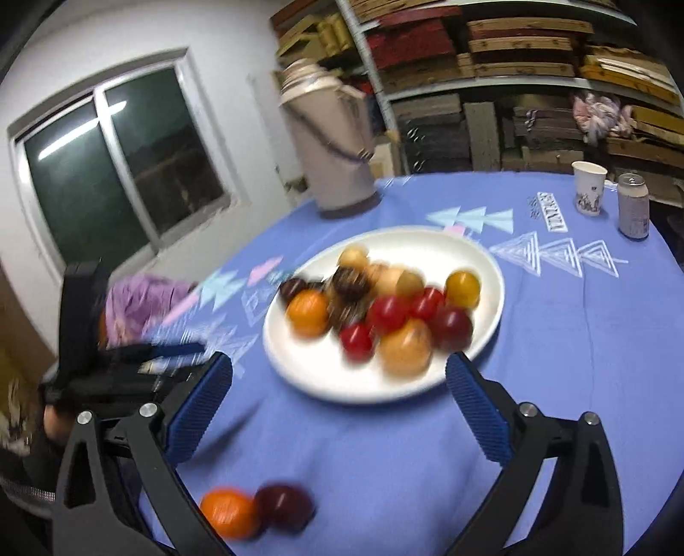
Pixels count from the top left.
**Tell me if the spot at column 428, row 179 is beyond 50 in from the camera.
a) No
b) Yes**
a) No

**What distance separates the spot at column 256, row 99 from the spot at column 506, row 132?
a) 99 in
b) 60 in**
b) 60 in

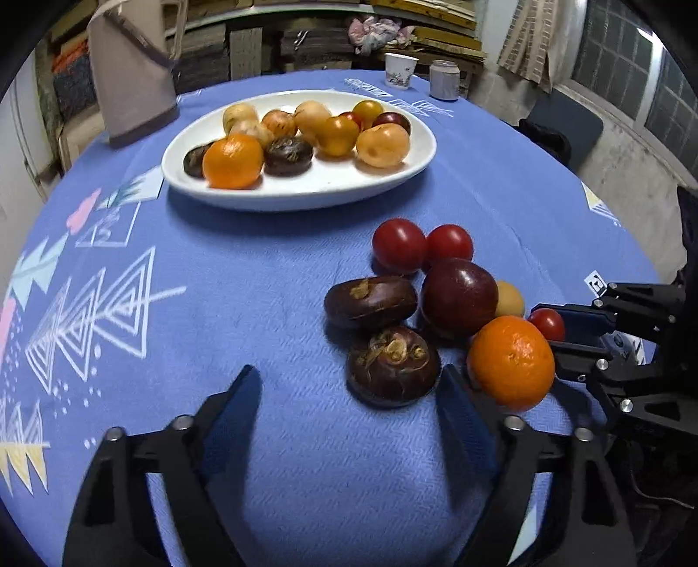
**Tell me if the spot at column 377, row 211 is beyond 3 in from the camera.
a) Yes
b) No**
a) Yes

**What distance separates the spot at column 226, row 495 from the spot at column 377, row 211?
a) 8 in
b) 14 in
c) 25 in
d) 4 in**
a) 8 in

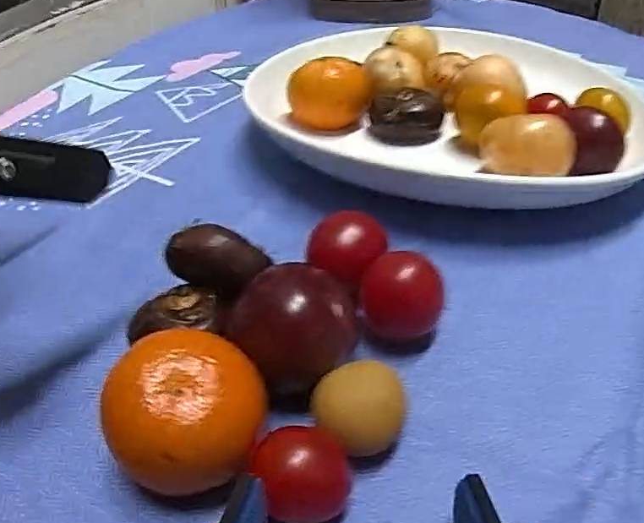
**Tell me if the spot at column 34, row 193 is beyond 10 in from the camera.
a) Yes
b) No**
b) No

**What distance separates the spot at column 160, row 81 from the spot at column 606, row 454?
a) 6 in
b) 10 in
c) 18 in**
c) 18 in

